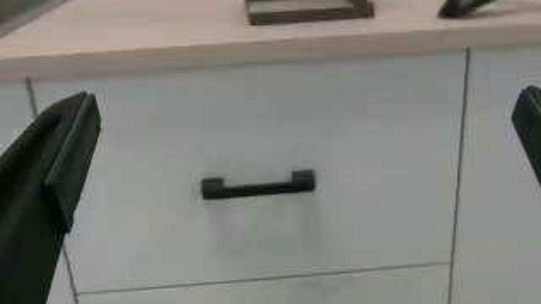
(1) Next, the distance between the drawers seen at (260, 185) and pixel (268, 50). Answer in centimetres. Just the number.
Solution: 11.6
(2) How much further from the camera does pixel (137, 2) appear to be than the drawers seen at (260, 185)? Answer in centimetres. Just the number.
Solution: 22.0
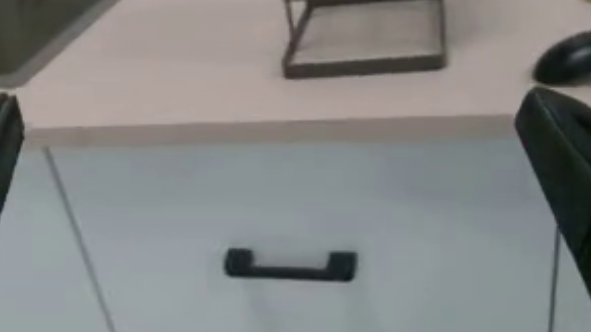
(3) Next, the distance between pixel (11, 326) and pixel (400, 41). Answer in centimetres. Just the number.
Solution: 46.4
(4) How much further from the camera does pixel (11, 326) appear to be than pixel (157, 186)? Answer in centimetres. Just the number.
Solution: 13.8
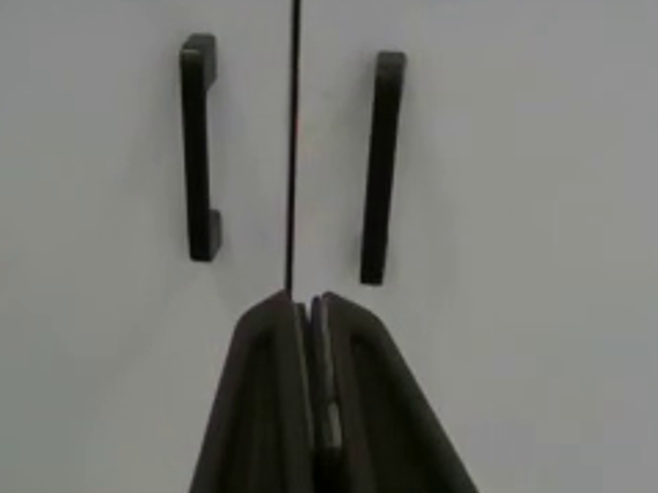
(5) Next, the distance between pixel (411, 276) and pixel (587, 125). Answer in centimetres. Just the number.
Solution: 10.1
